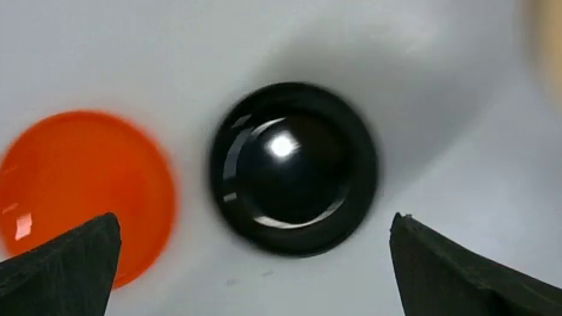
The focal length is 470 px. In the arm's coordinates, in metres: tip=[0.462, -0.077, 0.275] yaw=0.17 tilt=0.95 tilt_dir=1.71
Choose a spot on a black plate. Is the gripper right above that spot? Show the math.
Black plate: at (295, 168)
Going straight down, the gripper lands at: (252, 213)
Error right in the image ≈ 0.038 m
Error up in the image ≈ 0.039 m
Image right, in the arm's axes = (cos(yaw), sin(yaw)) = (cos(0.17), sin(0.17)) = (0.986, 0.169)
Image up, in the arm's axes = (-sin(yaw), cos(yaw)) = (-0.169, 0.986)
Move = error right · image right + error up · image up = 0.038 · (0.986, 0.169) + 0.039 · (-0.169, 0.986) = (0.031, 0.045) m
New position = tip + move = (0.462, -0.077) + (0.031, 0.045) = (0.493, -0.032) m
Length of the move = √(0.031² + 0.045²) = 0.055 m
Lined up (within 0.02 m)? 0.055 ≥ 0.02, so no
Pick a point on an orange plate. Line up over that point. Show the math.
Orange plate: at (79, 186)
Going straight down, the gripper lands at: (252, 213)
Error right in the image ≈ -0.146 m
Error up in the image ≈ 0.025 m
Image right, in the arm's axes = (cos(yaw), sin(yaw)) = (cos(0.17), sin(0.17)) = (0.986, 0.169)
Image up, in the arm's axes = (-sin(yaw), cos(yaw)) = (-0.169, 0.986)
Move = error right · image right + error up · image up = -0.146 · (0.986, 0.169) + 0.025 · (-0.169, 0.986) = (-0.148, 0.000) m
New position = tip + move = (0.462, -0.077) + (-0.148, 0.000) = (0.314, -0.077) m
Length of the move = √((-0.148)² + 0.000²) = 0.148 m
Lined up before the move (within 0.02 m)? 0.148 ≥ 0.02, so no
